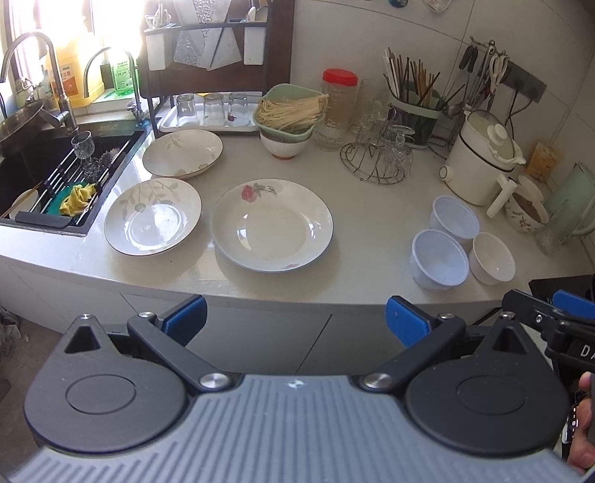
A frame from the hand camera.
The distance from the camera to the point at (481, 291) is 454 mm.
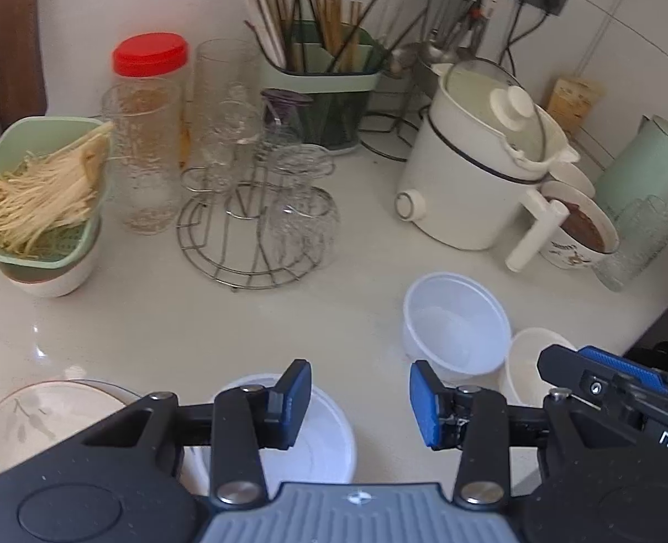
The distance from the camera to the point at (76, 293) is 364 mm.
